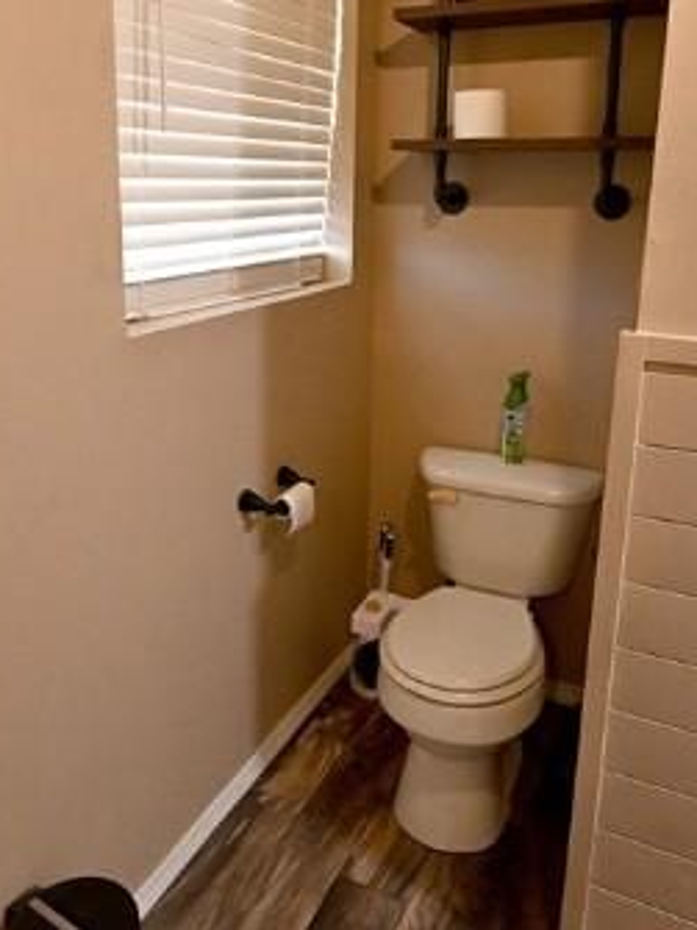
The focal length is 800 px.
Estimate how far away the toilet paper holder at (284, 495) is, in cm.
172.9
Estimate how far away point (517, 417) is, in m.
2.020
